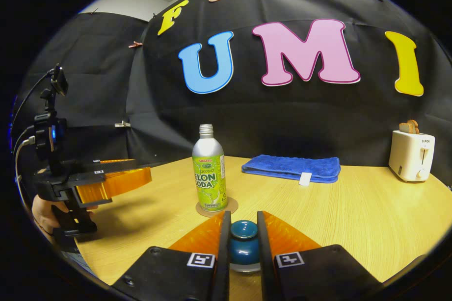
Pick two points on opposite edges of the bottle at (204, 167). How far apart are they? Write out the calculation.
True size ≈ 6.1 cm
Opposite edges: (194, 169), (224, 166)
Size in the image = √((224 − 194)² + (169 − 166)²) = 30 px
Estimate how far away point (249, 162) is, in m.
0.616
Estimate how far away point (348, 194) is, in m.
0.316
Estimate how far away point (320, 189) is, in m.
0.373
